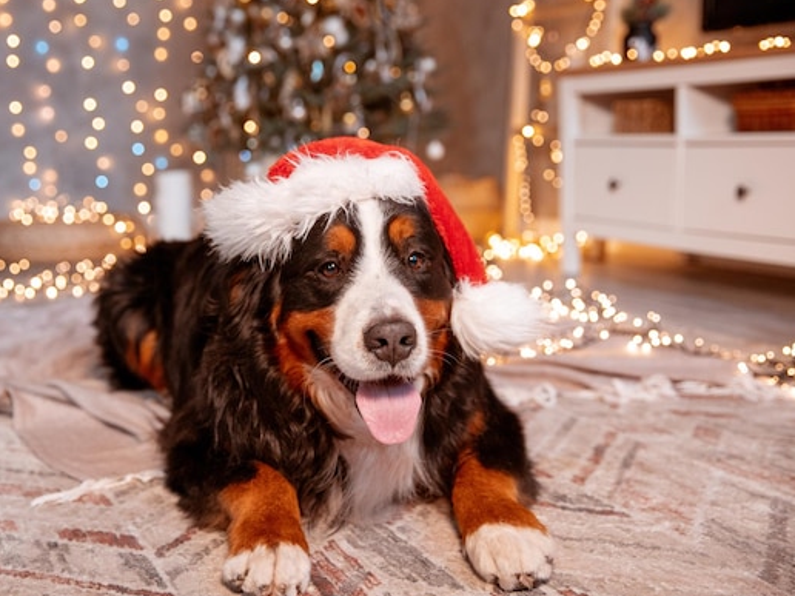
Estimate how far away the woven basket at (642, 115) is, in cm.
450.0
